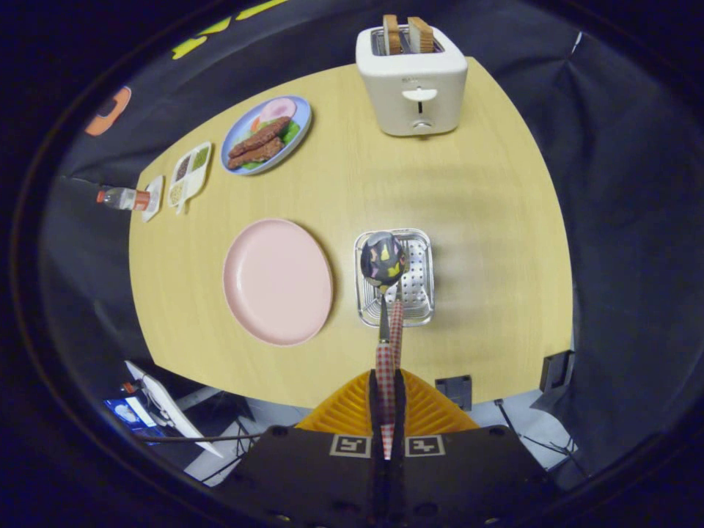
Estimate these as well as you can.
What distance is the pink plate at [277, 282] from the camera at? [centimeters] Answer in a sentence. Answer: The pink plate at [277, 282] sits about 36.2 cm away.
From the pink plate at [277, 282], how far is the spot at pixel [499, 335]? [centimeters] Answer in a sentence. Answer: It comes to 34.9 cm.
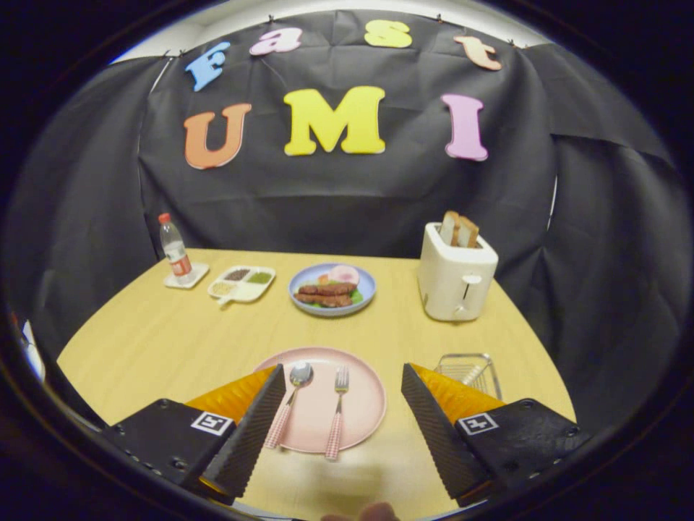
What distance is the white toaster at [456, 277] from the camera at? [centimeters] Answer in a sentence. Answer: The white toaster at [456, 277] sits about 39.1 cm away.
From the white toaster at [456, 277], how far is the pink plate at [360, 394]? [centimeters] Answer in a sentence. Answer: It comes to 28.1 cm.
